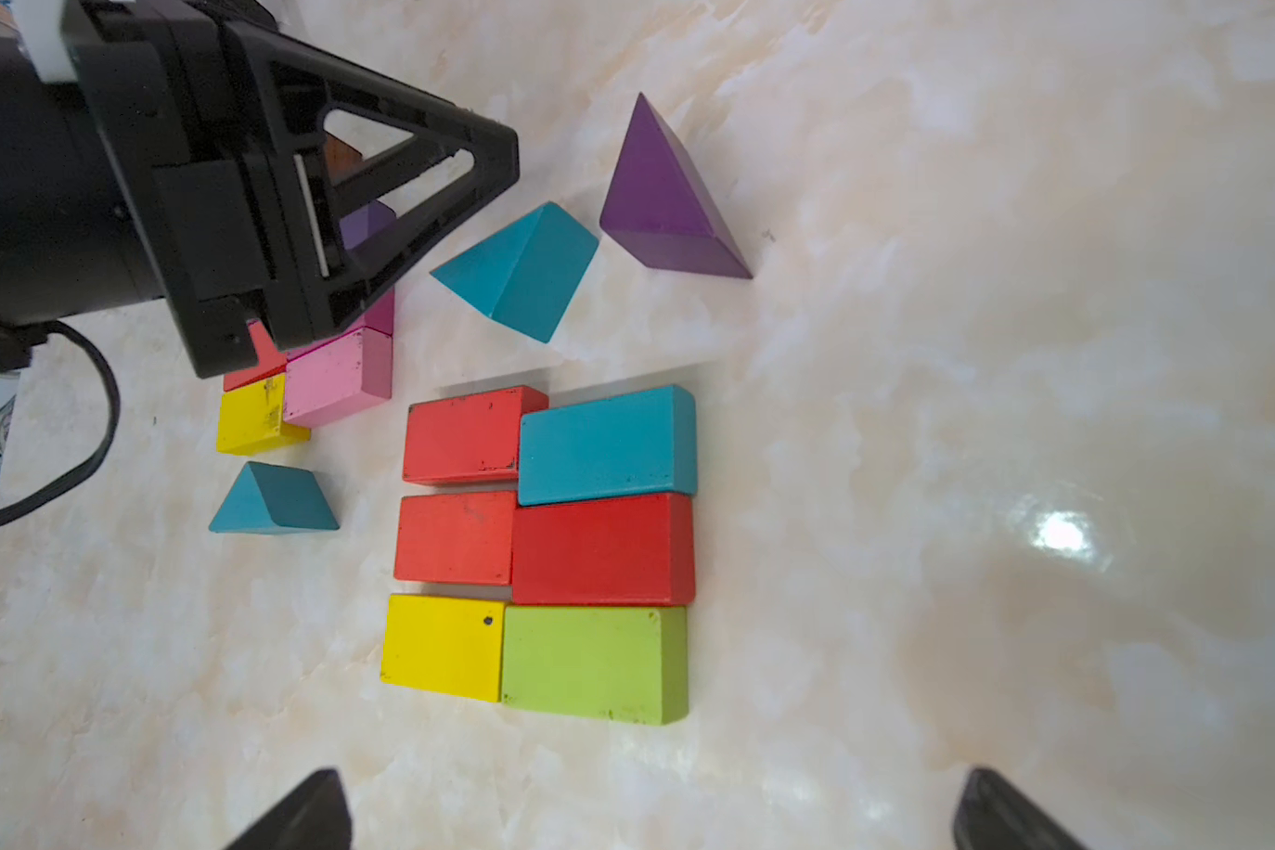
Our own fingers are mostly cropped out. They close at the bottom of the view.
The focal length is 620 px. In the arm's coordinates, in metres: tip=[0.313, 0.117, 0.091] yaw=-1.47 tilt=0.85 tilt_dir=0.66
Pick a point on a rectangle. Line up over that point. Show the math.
Rectangle: pixel (599, 553)
Spot straight below the gripper: (813, 732)
Gap right in the image ≈ -0.060 m
Gap up in the image ≈ 0.044 m
Image right, in the arm's axes = (cos(yaw), sin(yaw)) = (cos(-1.47), sin(-1.47)) = (0.101, -0.995)
Image up, in the arm's axes = (-sin(yaw), cos(yaw)) = (0.995, 0.101)
Move = gap right * image right + gap up * image up = -0.060 * (0.101, -0.995) + 0.044 * (0.995, 0.101) = (0.038, 0.064) m
Target = tip + move = (0.313, 0.117) + (0.038, 0.064) = (0.351, 0.181) m
Length of the move = sqrt(0.038^2 + 0.064^2) = 0.074 m
Lined up to begin with (within 0.02 m)? 0.074 >= 0.02, so no
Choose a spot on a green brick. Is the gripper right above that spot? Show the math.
Green brick: pixel (593, 661)
Spot straight below the gripper: (813, 732)
Gap right in the image ≈ -0.062 m
Gap up in the image ≈ 0.014 m
Image right, in the arm's axes = (cos(yaw), sin(yaw)) = (cos(-1.47), sin(-1.47)) = (0.101, -0.995)
Image up, in the arm's axes = (-sin(yaw), cos(yaw)) = (0.995, 0.101)
Move = gap right * image right + gap up * image up = -0.062 * (0.101, -0.995) + 0.014 * (0.995, 0.101) = (0.008, 0.063) m
Target = tip + move = (0.313, 0.117) + (0.008, 0.063) = (0.321, 0.180) m
Length of the move = sqrt(0.008^2 + 0.063^2) = 0.064 m
Lined up (within 0.02 m)? 0.064 >= 0.02, so no
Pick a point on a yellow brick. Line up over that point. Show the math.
Yellow brick: pixel (444, 634)
Spot straight below the gripper: (813, 732)
Gap right in the image ≈ -0.126 m
Gap up in the image ≈ 0.020 m
Image right, in the arm's axes = (cos(yaw), sin(yaw)) = (cos(-1.47), sin(-1.47)) = (0.101, -0.995)
Image up, in the arm's axes = (-sin(yaw), cos(yaw)) = (0.995, 0.101)
Move = gap right * image right + gap up * image up = -0.126 * (0.101, -0.995) + 0.020 * (0.995, 0.101) = (0.007, 0.127) m
Target = tip + move = (0.313, 0.117) + (0.007, 0.127) = (0.320, 0.244) m
Length of the move = sqrt(0.007^2 + 0.127^2) = 0.127 m
Lined up to begin with (within 0.02 m)? 0.127 >= 0.02, so no
